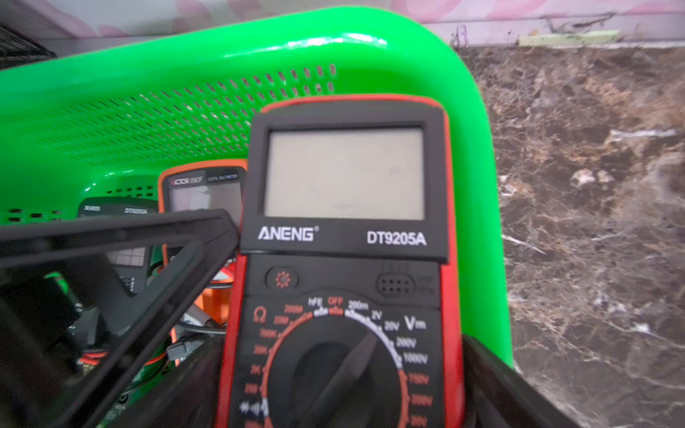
[request] Numbering them 1 and 2 from the right in this photo, which gets number 1, the orange multimeter at (x=203, y=184) or the red ANENG multimeter at (x=374, y=193)?
[reply] the red ANENG multimeter
[request] Suppose the red ANENG multimeter at (x=374, y=193) gets towed away from the orange multimeter at (x=203, y=184). Which side of the red ANENG multimeter at (x=374, y=193) is at the back, right or left?
[reply] left
[request] Raising the minimum range of a depth filter until one of the red ANENG multimeter at (x=374, y=193) or the orange multimeter at (x=203, y=184) is dropped, which goes first?
[reply] the red ANENG multimeter
[request] From which side should air be blown at the bright green perforated plastic basket at (x=108, y=116) to move it away from the photo's middle, left or right?
[reply] right
